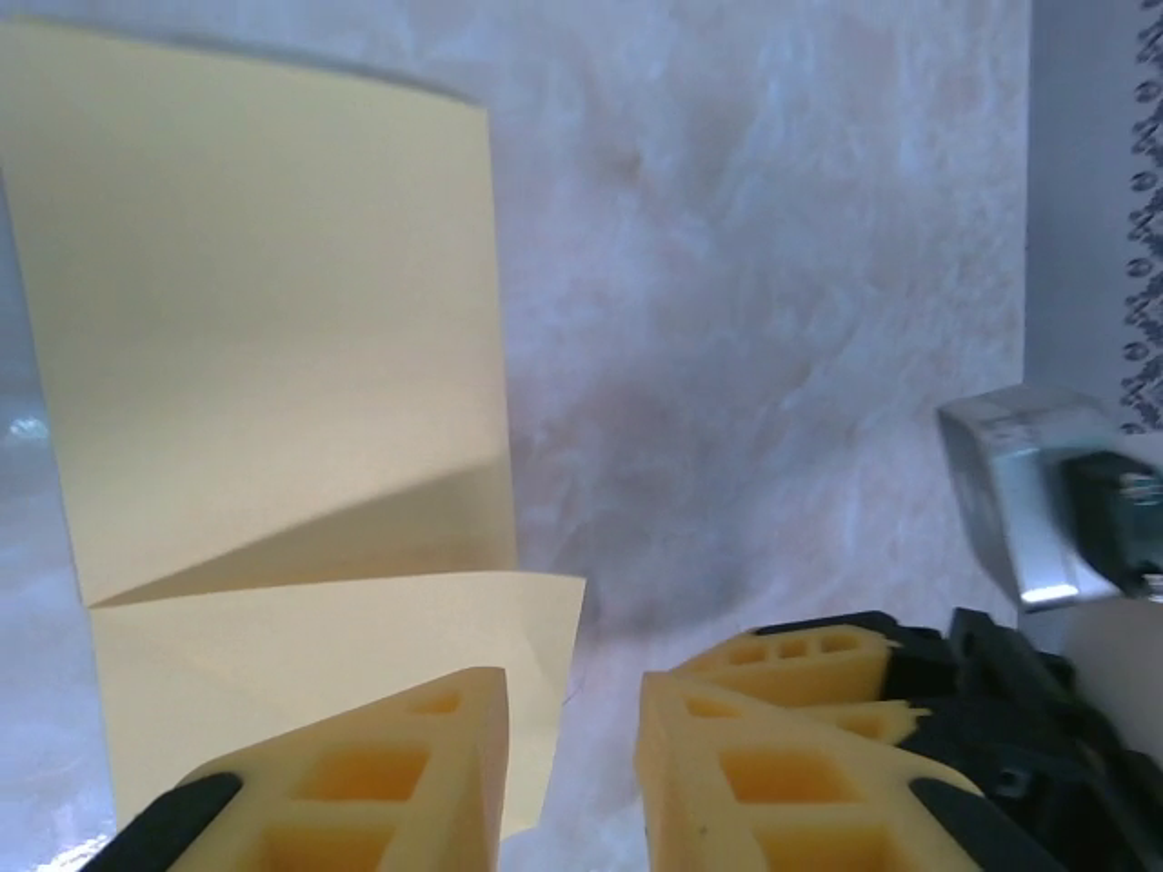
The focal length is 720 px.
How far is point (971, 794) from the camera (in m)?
0.061
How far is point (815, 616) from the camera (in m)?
0.308
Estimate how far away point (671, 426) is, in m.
0.234
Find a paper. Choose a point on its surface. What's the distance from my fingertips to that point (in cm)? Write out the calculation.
Where the fingertips would meet: pixel (576, 703), depth ~ 9.4 cm
Paper: pixel (257, 240), depth ~ 14.2 cm
Forward = object depth - fingertip depth = 14.2 - 9.4 = 4.8 cm
Right of the fingertips ~ -6.3 cm
Down from the fingertips ~ -7.4 cm
Distance = sqrt(forward**2 + right**2 + down**2) = sqrt(4.8**2 + (-6.3)**2 + (-7.4)**2) = 10.8 cm
